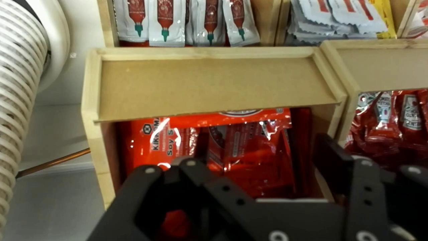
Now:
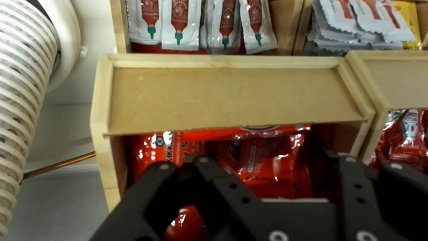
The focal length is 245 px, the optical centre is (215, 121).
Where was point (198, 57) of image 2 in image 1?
[181, 49]
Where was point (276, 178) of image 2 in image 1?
[259, 162]
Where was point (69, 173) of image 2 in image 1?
[63, 172]
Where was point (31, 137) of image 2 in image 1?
[24, 133]
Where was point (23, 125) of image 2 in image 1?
[17, 121]
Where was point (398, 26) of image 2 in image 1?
[371, 18]
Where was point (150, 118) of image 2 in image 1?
[137, 106]
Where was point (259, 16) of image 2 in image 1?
[242, 12]
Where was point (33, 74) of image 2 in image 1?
[25, 73]
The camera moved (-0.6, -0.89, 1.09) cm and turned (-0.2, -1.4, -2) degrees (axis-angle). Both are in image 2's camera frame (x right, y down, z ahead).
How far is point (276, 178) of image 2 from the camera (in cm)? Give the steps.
In image 1: (259, 162)
Lens distortion: small
With the camera's turn undone = (259, 162) rotated by (0.2, 1.4, 2) degrees = (264, 163)
Shift in y = 163 - 178 = -15 px
Pixels from centre = 163 - 121 = 42 px
Depth = (focal length * move down - pixels from centre * move ahead) / shift = (245 * (-0.89) - 42 * 1.09) / (-15) = (-218.05 - 45.78) / (-15) = -263.83 / (-15) = 17.6 cm
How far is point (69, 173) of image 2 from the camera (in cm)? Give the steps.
In image 1: (63, 172)
Lens distortion: small
With the camera's turn undone = (63, 172) rotated by (0.2, 1.4, 2) degrees = (70, 165)
Shift in y = 165 - 173 = -8 px, too small to triangulate
Depth by eye ≈ 32.8 cm
